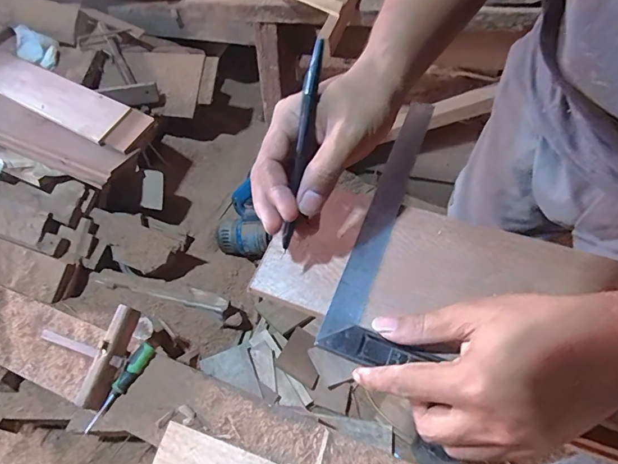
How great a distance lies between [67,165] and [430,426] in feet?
3.303

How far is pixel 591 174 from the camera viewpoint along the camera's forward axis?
18.09 inches

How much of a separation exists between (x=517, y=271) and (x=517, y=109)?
28.8cm

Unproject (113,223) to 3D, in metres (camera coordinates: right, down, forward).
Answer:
(-0.509, -0.024, 1.009)

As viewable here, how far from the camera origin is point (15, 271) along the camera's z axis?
909 mm

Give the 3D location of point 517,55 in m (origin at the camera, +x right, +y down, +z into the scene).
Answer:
(0.248, -0.215, 0.542)

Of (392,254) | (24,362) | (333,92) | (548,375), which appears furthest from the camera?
(24,362)

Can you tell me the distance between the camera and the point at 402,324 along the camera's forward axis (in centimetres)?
31.0

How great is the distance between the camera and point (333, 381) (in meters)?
1.046

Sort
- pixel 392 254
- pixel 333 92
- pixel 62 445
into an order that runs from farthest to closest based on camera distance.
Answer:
pixel 62 445, pixel 392 254, pixel 333 92

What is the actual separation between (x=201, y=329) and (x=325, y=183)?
2.749 feet

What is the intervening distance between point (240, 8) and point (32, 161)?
2.062 feet

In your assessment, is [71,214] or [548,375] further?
[71,214]

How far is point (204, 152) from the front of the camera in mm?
1328

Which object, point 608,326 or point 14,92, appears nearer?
point 608,326

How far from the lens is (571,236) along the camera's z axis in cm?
64.7

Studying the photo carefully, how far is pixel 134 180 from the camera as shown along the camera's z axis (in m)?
1.051

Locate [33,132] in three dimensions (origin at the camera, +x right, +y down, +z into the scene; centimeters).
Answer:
(-72.7, -26.4, 99.9)

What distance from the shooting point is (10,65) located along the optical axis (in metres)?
1.130

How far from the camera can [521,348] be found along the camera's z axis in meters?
0.254

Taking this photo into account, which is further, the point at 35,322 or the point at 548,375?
the point at 35,322

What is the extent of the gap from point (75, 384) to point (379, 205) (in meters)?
0.701

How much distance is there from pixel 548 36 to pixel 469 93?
0.580m
